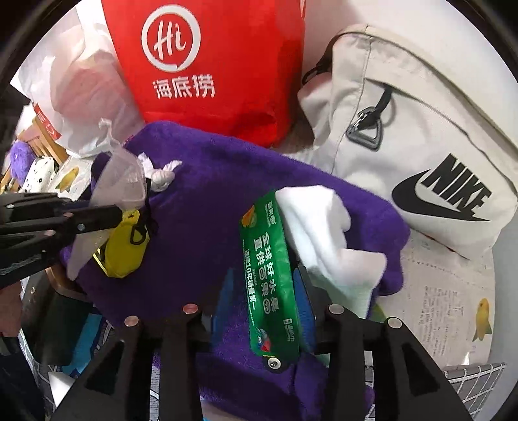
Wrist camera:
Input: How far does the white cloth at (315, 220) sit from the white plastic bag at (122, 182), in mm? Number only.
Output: 149
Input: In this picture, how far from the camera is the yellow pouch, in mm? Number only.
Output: 148
